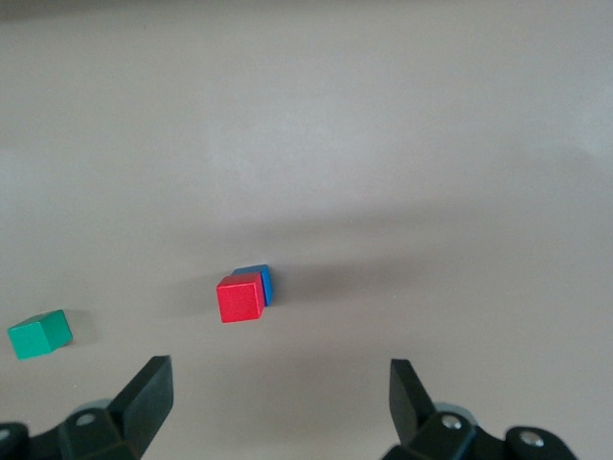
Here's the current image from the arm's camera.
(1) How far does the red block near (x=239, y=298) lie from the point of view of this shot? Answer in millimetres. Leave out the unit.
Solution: 458
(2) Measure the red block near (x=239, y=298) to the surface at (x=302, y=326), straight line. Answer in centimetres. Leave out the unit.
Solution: 14.6
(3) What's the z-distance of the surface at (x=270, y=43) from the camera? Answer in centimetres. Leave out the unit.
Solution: 51.0
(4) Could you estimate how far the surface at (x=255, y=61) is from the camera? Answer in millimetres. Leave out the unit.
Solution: 514
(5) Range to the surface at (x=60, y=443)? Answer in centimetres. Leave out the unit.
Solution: 10.0
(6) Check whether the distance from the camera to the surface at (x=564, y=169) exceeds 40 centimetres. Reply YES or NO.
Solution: YES
